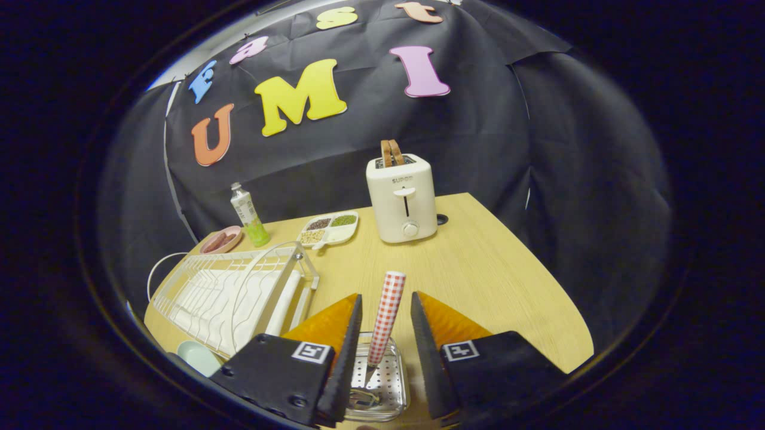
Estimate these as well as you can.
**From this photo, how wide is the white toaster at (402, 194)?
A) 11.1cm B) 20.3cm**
A)

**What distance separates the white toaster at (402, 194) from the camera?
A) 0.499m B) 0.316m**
B)

